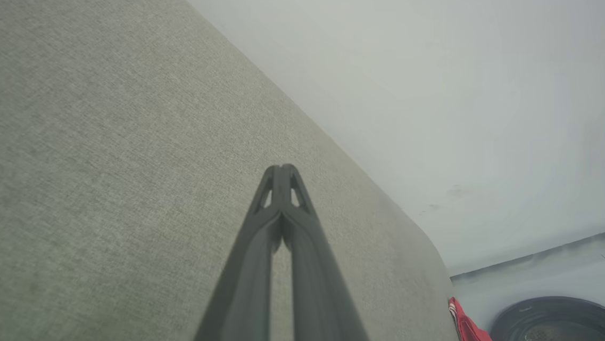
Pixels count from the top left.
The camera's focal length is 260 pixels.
From the lens, the spot at (430, 210) is about 907 mm away.
Looking at the spot at (483, 41) and the spot at (284, 159), the camera sits closer to the spot at (284, 159).
Of the spot at (363, 140) and the spot at (50, 259), the shallower in depth is the spot at (50, 259).
The real-world distance between the spot at (377, 121) and the spot at (483, 41) is approximately 283 mm.
The camera is separated from the spot at (494, 131) by 689 mm.
The distance between the lens and the spot at (377, 121) is 688 mm.
From the spot at (430, 210) to the spot at (50, 259) it is 969 mm.
